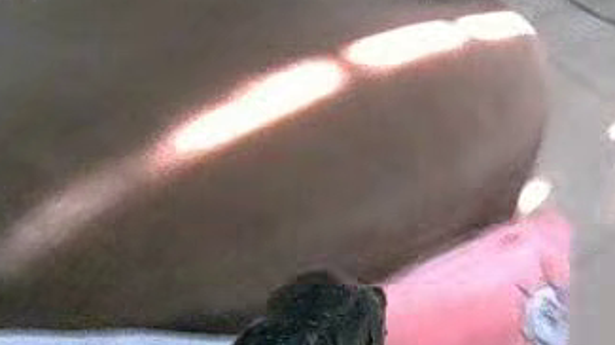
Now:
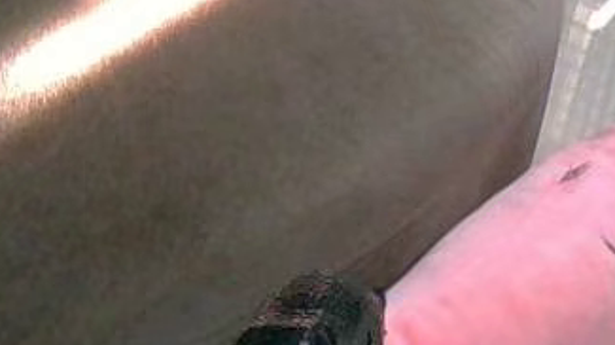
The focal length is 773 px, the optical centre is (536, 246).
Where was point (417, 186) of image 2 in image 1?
[405, 230]
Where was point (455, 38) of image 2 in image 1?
[449, 143]
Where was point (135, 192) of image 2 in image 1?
[242, 206]
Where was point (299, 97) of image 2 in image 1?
[343, 167]
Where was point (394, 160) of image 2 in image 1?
[393, 212]
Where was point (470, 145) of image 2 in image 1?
[446, 210]
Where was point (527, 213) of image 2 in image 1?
[471, 258]
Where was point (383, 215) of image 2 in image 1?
[380, 243]
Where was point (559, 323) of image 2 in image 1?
[473, 326]
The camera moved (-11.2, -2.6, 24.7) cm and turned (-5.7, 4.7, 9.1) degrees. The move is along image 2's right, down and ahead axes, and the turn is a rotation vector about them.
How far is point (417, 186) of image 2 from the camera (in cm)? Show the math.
Same point in image 1: (405, 230)
Lens distortion: small
Without the rotation = (405, 230) rotated by (5.7, -4.7, -9.1) degrees = (331, 179)
Disparity in x = 331 − 417 = -86 px
Pixels from centre = 331 − 536 = -205 px
Depth = (focal length × move right − pixels from centre × move ahead) / disparity = (773 × (-11.2) − (-205) × 24.7) / (-86) = (-8657.6 − (-5063.5)) / (-86) = -3594.1 / (-86) = 41.8 cm
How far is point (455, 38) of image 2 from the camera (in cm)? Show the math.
Same point in image 1: (449, 143)
Lens distortion: small
Without the rotation = (449, 143) rotated by (5.7, -4.7, -9.1) degrees = (360, 83)
Disparity in x = 360 − 455 = -95 px
Pixels from centre = 360 − 536 = -176 px
Depth = (focal length × move right − pixels from centre × move ahead) / disparity = (773 × (-11.2) − (-176) × 24.7) / (-95) = (-8657.6 − (-4347.2)) / (-95) = -4310.4 / (-95) = 45.4 cm
